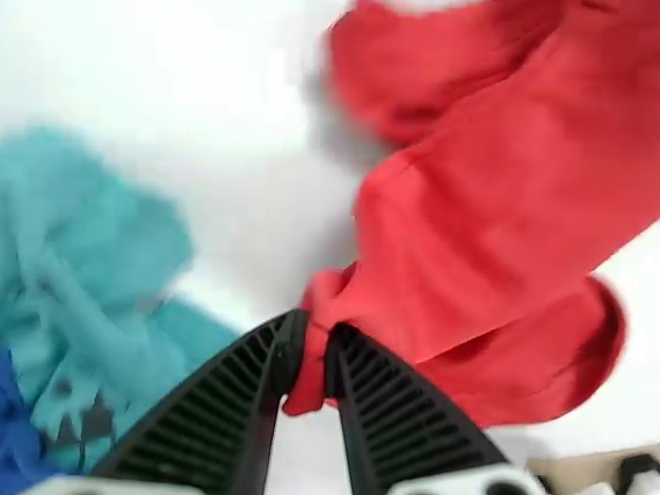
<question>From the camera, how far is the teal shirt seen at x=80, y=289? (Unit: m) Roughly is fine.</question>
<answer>0.22 m</answer>
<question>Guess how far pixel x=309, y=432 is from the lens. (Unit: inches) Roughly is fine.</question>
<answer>11 in</answer>
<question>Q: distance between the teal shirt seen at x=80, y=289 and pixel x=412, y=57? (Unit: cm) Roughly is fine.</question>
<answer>16 cm</answer>
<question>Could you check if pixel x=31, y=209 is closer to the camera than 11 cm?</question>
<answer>no</answer>
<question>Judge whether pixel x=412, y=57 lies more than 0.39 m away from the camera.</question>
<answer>no</answer>
